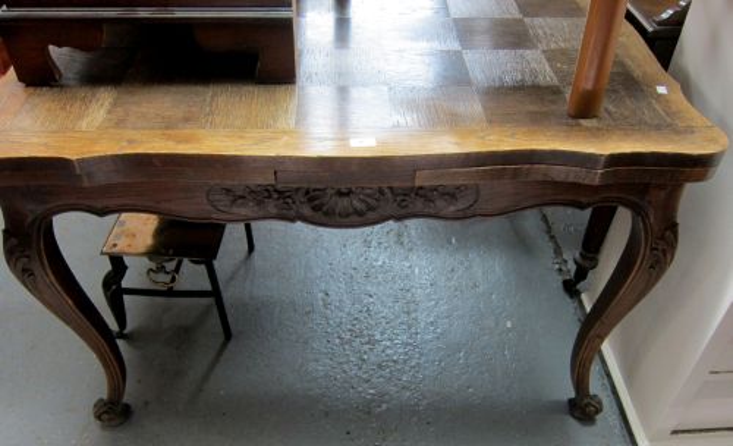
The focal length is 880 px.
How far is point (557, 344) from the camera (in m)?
1.819
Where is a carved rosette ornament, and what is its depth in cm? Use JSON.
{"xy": [342, 203], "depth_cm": 128.4}
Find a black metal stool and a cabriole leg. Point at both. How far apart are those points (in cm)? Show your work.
Black metal stool: at (160, 254), depth ≈ 164.3 cm
Cabriole leg: at (625, 289), depth ≈ 143.2 cm
Gap across the image ≈ 81.1 cm
Depth gap = 164.3 - 143.2 = 21.1 cm
Straight-line distance = √(gap across the image² + depth gap²) = √(81.1² + 21.1²) = 83.8 cm
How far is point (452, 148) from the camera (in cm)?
121.5
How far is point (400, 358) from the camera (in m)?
1.779
